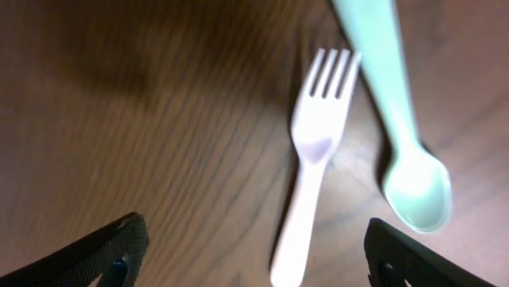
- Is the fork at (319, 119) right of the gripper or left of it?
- Pretty sure it's right.
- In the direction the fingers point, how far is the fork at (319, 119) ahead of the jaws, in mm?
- Roughly 51 millimeters ahead of the tips.
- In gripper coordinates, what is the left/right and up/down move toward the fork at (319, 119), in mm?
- It's 33 millimeters to the right and 28 millimeters up.
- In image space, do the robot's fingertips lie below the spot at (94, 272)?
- No.
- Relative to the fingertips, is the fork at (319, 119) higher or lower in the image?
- The fork at (319, 119) is higher in the image.
